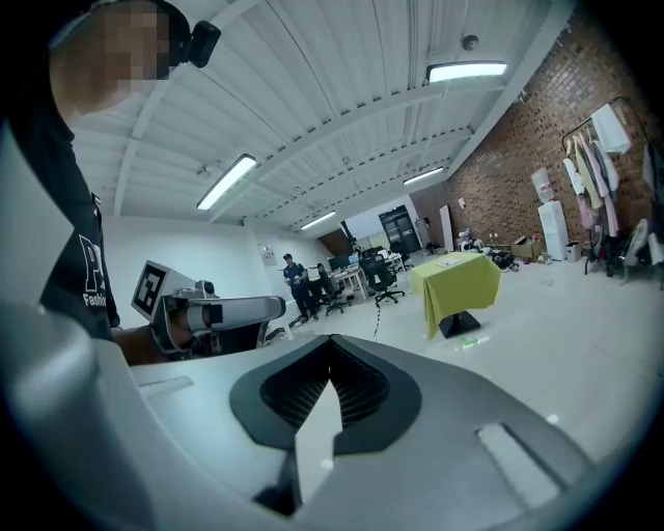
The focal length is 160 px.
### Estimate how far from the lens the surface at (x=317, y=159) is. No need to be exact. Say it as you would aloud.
Two hundred fifty centimetres

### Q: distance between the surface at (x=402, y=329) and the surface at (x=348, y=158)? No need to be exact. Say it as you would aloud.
Three hundred eight centimetres

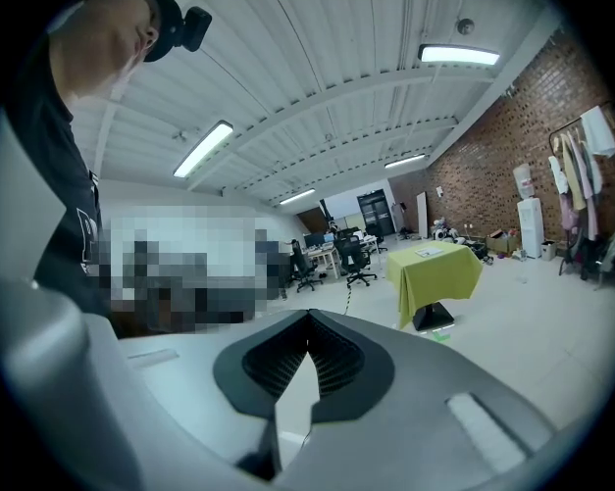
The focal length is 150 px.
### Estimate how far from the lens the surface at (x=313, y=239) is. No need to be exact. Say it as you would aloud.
Four hundred forty-three centimetres

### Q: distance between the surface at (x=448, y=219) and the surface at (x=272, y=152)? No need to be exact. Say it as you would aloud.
Five hundred twenty-three centimetres

